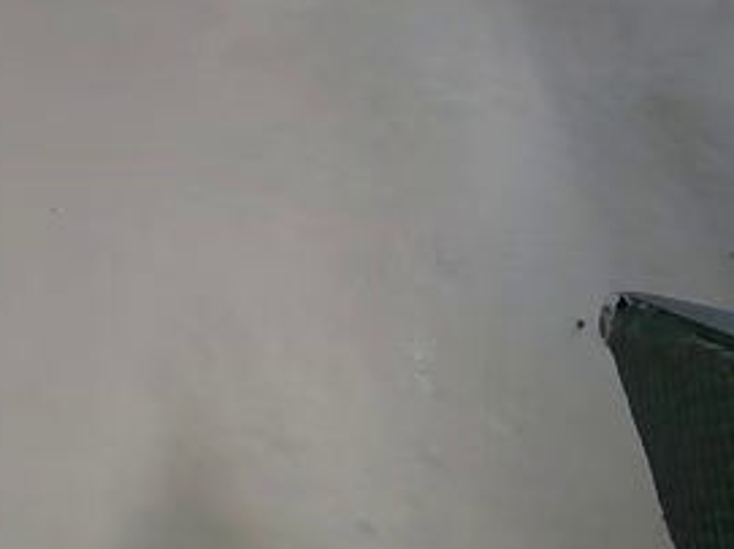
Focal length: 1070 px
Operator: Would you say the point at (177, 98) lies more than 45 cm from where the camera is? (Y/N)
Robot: N.
